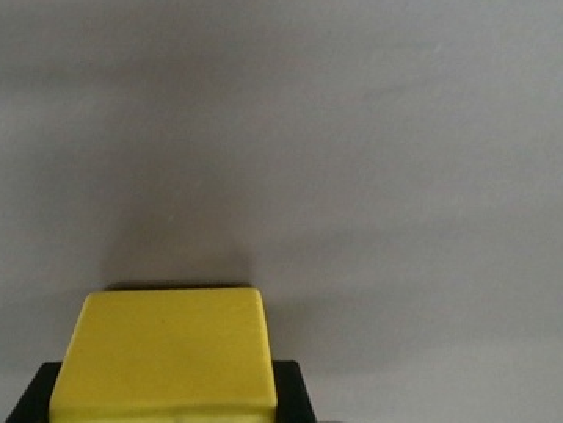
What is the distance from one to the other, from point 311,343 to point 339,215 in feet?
0.133

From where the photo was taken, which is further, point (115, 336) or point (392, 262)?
point (392, 262)

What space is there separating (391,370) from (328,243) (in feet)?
0.152

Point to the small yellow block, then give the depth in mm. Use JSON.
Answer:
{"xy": [163, 411], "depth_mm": 121}

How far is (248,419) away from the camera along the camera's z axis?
0.122 meters

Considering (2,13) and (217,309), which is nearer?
(2,13)

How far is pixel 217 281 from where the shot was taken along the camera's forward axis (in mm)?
168

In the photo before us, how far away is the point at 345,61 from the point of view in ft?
0.482

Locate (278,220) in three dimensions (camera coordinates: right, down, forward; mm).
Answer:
(-1, 2, 162)

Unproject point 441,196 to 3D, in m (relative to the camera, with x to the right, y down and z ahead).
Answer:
(0.041, -0.004, 0.164)

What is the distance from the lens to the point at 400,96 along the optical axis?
5.97 inches

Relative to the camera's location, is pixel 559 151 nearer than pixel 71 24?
No

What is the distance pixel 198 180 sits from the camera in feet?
0.511

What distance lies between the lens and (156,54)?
14.2cm

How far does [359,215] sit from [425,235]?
0.75 inches

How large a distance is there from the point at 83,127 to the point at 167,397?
6.8 centimetres

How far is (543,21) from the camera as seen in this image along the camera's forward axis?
14.8 centimetres

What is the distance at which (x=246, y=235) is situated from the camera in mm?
163
